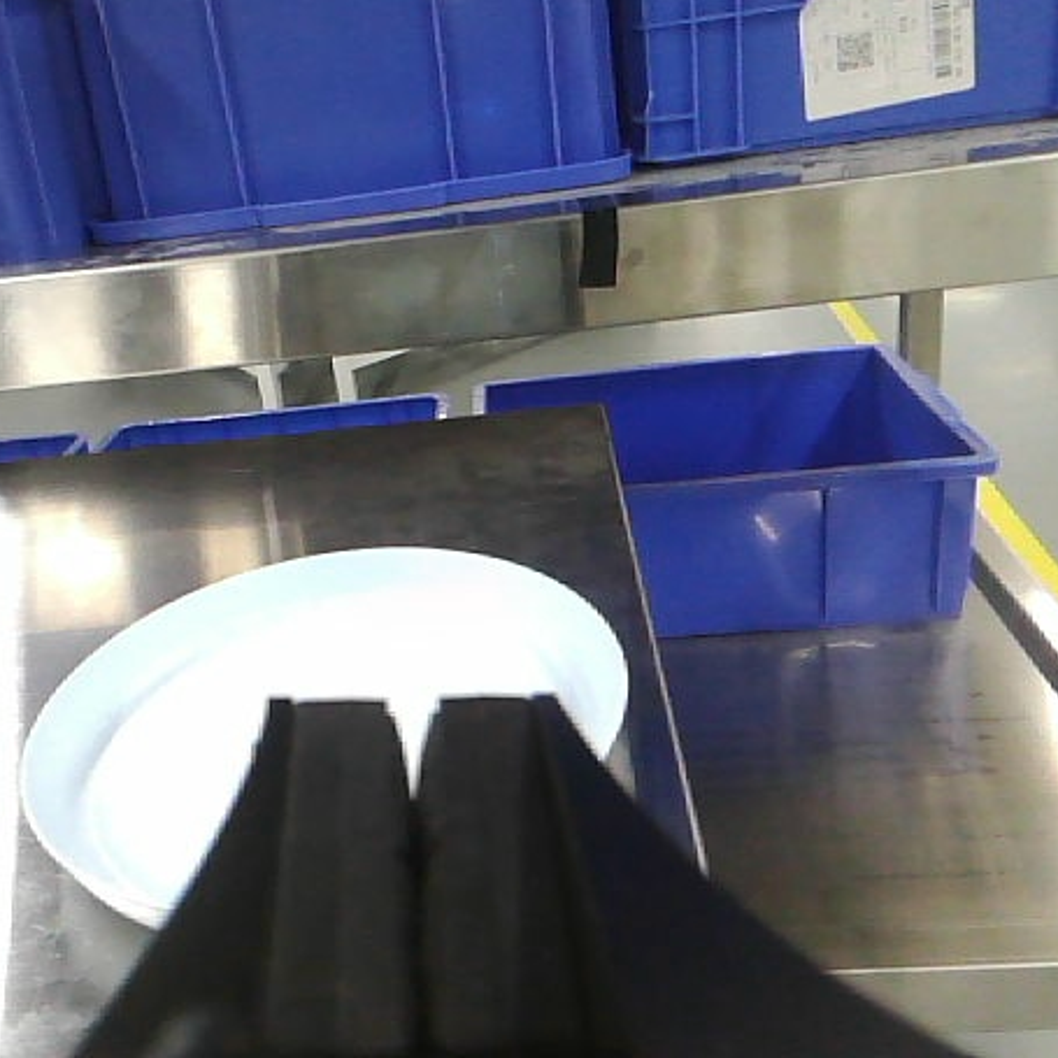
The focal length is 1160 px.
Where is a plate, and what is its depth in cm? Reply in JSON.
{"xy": [138, 754], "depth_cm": 36.4}
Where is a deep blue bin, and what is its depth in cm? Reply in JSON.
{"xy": [294, 82], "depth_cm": 72.2}
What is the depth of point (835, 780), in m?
0.944
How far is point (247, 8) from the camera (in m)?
0.710
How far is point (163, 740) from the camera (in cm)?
36.9
